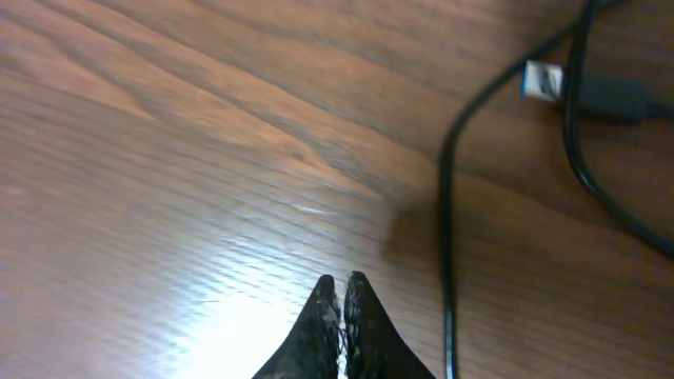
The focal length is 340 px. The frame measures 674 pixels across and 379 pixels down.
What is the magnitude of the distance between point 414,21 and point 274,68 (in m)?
0.06

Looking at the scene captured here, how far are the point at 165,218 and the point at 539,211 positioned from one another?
14.9 cm

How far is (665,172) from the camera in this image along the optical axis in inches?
4.66

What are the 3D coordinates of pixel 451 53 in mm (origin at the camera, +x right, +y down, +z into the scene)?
(45, -52, 131)

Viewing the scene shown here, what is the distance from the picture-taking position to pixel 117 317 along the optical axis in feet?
0.49

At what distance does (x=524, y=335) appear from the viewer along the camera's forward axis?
0.404ft

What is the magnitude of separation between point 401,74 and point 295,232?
75mm

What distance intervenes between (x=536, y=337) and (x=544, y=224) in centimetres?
4.1

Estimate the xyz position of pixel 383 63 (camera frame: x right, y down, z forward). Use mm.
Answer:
(20, -49, 135)

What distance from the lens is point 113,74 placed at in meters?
0.15

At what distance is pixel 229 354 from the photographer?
14.0 cm

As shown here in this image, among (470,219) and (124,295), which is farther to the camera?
(124,295)

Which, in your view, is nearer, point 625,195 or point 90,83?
point 625,195

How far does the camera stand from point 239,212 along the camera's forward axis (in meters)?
0.14

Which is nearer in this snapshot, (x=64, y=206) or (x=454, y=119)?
(x=454, y=119)

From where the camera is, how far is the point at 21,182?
0.520 feet

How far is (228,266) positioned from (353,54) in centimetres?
10.1

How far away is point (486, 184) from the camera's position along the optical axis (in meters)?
0.13

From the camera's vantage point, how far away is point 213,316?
0.14 meters

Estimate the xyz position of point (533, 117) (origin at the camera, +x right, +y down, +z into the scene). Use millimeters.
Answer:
(74, -26, 126)

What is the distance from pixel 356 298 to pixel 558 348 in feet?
0.29
